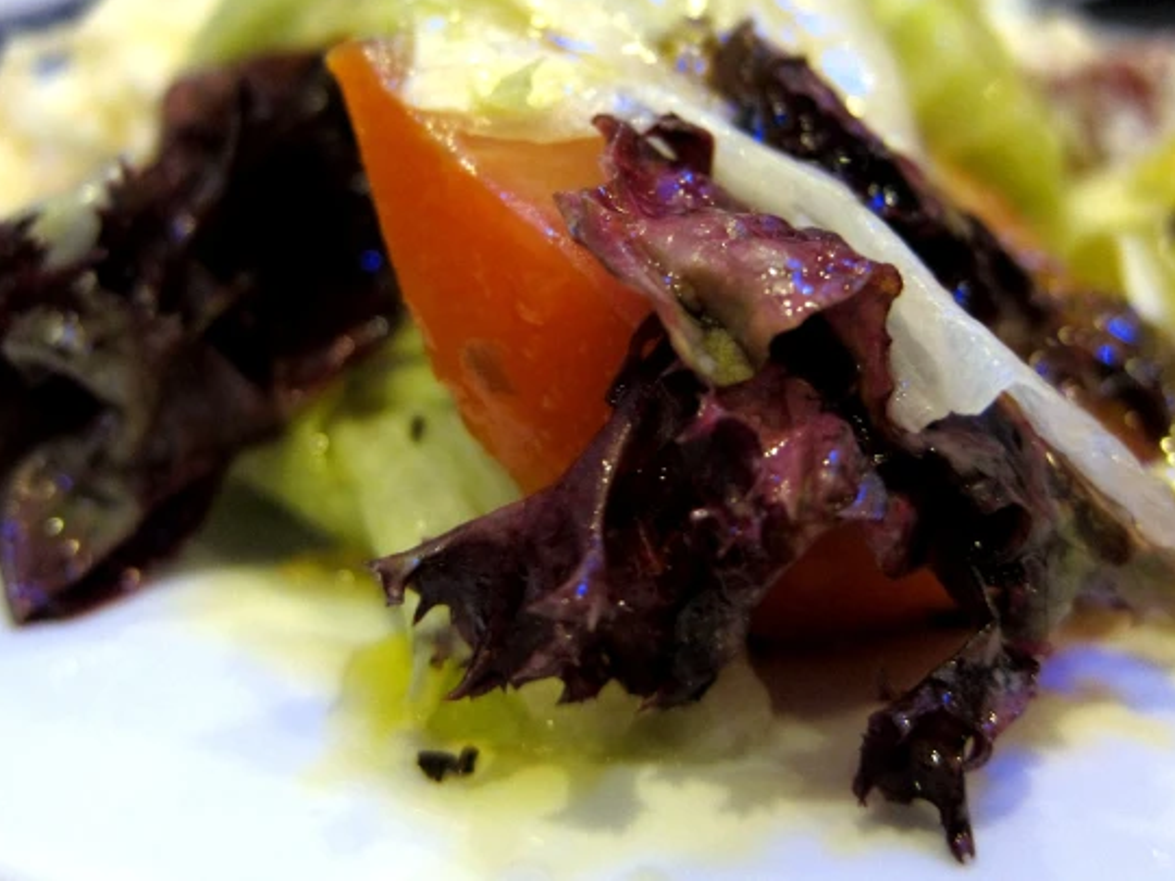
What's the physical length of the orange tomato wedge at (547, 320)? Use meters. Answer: Around 0.063 m long.
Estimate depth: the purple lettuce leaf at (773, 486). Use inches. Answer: Roughly 5.9 in.
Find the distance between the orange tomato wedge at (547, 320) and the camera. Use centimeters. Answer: The orange tomato wedge at (547, 320) sits about 16.5 cm away.
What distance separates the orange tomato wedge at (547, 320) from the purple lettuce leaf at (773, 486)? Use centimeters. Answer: 2.5 cm
